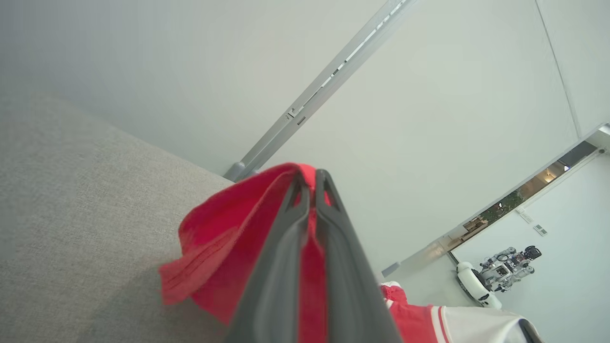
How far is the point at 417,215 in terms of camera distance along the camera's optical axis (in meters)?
1.076

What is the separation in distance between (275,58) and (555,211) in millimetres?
4396

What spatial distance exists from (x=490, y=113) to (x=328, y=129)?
24.11 inches

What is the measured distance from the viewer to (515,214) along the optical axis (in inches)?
131.65

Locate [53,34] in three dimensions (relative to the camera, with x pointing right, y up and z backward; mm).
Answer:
(-549, 286, -468)

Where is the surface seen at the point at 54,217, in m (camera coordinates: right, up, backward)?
(-0.247, -0.053, -0.216)

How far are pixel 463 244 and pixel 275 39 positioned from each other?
4.267 metres

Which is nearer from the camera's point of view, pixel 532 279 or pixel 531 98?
pixel 531 98

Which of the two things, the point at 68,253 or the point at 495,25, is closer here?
the point at 68,253

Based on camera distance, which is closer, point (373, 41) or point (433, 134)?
point (373, 41)

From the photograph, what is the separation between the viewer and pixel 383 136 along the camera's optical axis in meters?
0.836

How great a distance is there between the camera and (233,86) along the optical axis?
2.087 feet

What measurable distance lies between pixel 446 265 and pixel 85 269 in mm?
3884

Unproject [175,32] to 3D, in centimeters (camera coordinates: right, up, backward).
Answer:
(-30.1, 30.9, -52.9)

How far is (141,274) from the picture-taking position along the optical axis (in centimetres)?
24.0

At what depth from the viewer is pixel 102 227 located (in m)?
0.242

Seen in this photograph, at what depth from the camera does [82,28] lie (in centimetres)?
47.7

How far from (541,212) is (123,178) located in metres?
4.635

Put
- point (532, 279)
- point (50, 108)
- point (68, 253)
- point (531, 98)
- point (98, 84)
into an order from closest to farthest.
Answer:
point (68, 253)
point (50, 108)
point (98, 84)
point (531, 98)
point (532, 279)

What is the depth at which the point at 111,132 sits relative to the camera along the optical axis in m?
0.349

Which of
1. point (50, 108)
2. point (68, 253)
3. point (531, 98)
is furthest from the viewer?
point (531, 98)

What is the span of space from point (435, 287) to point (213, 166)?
2.440m

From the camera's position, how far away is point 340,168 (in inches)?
34.95
